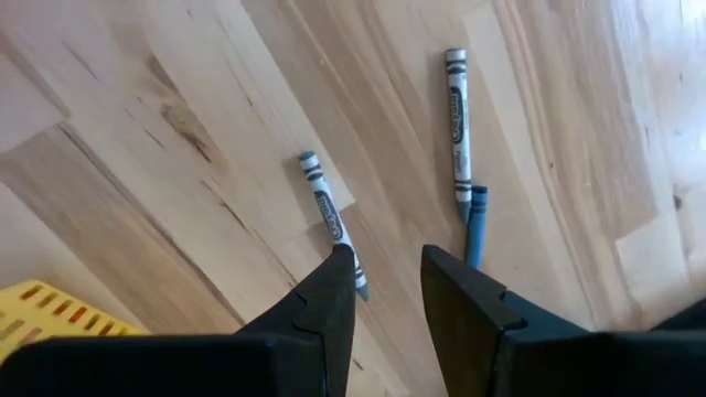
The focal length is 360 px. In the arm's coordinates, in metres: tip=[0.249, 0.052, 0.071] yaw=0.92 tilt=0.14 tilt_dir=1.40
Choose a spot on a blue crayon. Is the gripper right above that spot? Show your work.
Blue crayon: at (477, 216)
Going straight down, the gripper lands at: (360, 187)
Error right in the image: about 0.065 m
Error up in the image: about -0.017 m
Image right, in the arm's axes = (cos(yaw), sin(yaw)) = (cos(0.92), sin(0.92)) = (0.606, 0.796)
Image up, in the arm's axes = (-sin(yaw), cos(yaw)) = (-0.796, 0.606)
Move = error right * image right + error up * image up = 0.065 * (0.606, 0.796) + (-0.017) * (-0.796, 0.606) = (0.053, 0.041) m
Goal = tip + move = (0.249, 0.052) + (0.053, 0.041) = (0.302, 0.093) m
Distance to move = sqrt(0.053^2 + 0.041^2) = 0.067 m
Lined up (within 0.02 m)? 0.067 >= 0.02, so no
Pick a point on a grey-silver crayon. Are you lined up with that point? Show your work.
Grey-silver crayon: at (310, 163)
Going straight down, the gripper lands at: (360, 187)
Error right in the image: about -0.025 m
Error up in the image: about 0.015 m
Image right, in the arm's axes = (cos(yaw), sin(yaw)) = (cos(0.92), sin(0.92)) = (0.606, 0.796)
Image up, in the arm's axes = (-sin(yaw), cos(yaw)) = (-0.796, 0.606)
Move = error right * image right + error up * image up = -0.025 * (0.606, 0.796) + 0.015 * (-0.796, 0.606) = (-0.027, -0.011) m
Goal = tip + move = (0.249, 0.052) + (-0.027, -0.011) = (0.222, 0.041) m
Distance to move = sqrt((-0.027)^2 + (-0.011)^2) = 0.029 m
Lined up (within 0.02 m)? 0.029 >= 0.02, so no
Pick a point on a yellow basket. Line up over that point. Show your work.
Yellow basket: at (42, 313)
Going straight down, the gripper lands at: (360, 187)
Error right in the image: about -0.144 m
Error up in the image: about -0.043 m
Image right, in the arm's axes = (cos(yaw), sin(yaw)) = (cos(0.92), sin(0.92)) = (0.606, 0.796)
Image up, in the arm's axes = (-sin(yaw), cos(yaw)) = (-0.796, 0.606)
Move = error right * image right + error up * image up = -0.144 * (0.606, 0.796) + (-0.043) * (-0.796, 0.606) = (-0.053, -0.141) m
Goal = tip + move = (0.249, 0.052) + (-0.053, -0.141) = (0.196, -0.089) m
Distance to move = sqrt((-0.053)^2 + (-0.141)^2) = 0.151 m
Lined up before the move (within 0.02 m)? 0.151 >= 0.02, so no
